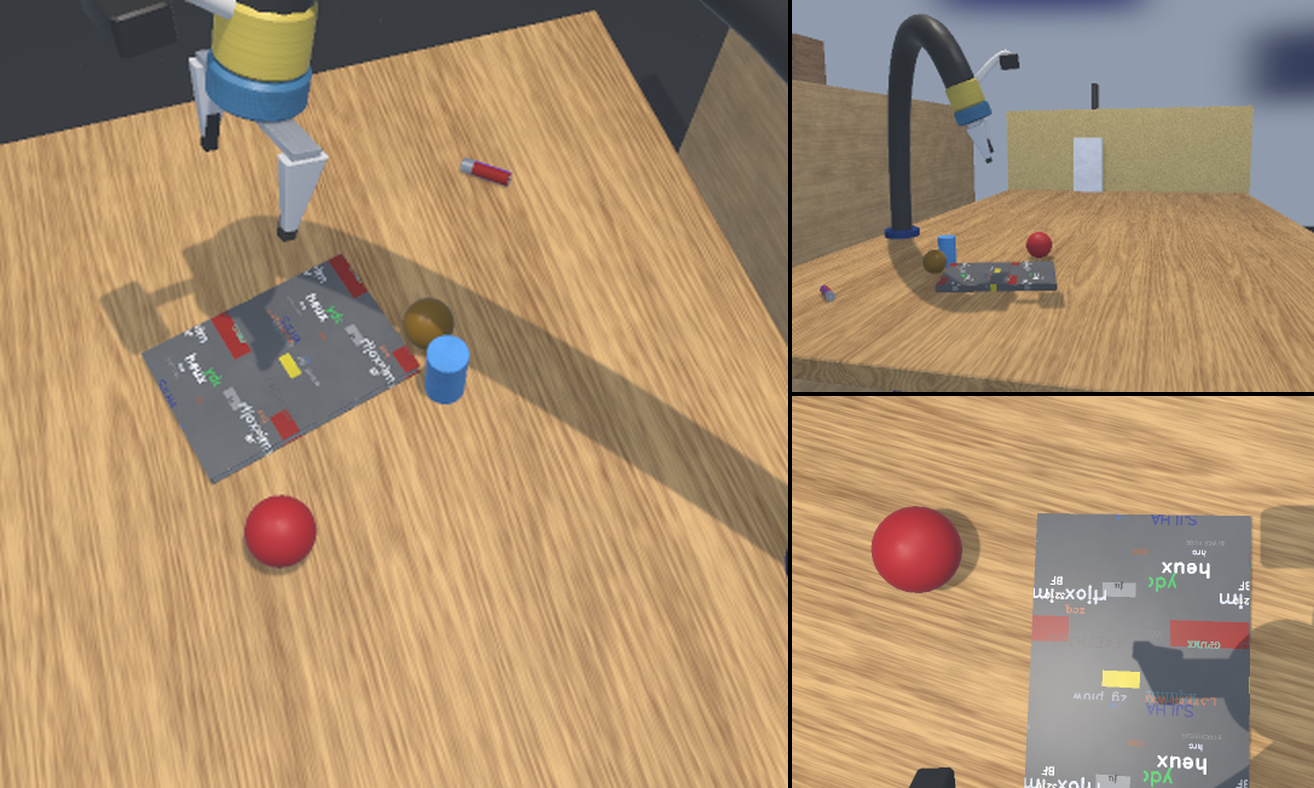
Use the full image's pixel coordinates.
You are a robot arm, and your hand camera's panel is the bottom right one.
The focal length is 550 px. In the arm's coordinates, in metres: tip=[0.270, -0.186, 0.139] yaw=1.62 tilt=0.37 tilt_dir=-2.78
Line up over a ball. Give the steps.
Ball: at (916, 550)
Spot straight below the gripper: (1154, 688)
Gap right in the image ~ -0.139 m
Gap up in the image ~ 0.089 m
Image right, in the arm's axes = (cos(yaw), sin(yaw)) = (cos(1.62), sin(1.62)) = (-0.049, 0.999)
Image up, in the arm's axes = (-sin(yaw), cos(yaw)) = (-0.999, -0.049)
Move = gap right * image right + gap up * image up = -0.139 * (-0.049, 0.999) + 0.089 * (-0.999, -0.049) = (-0.082, -0.143) m
Target = tip + move = (0.270, -0.186) + (-0.082, -0.143) = (0.188, -0.329) m
Distance to move = sqrt((-0.082)**2 + (-0.143)**2) = 0.165 m
Lined up before the move (within 0.02 m)? 0.165 >= 0.02, so no
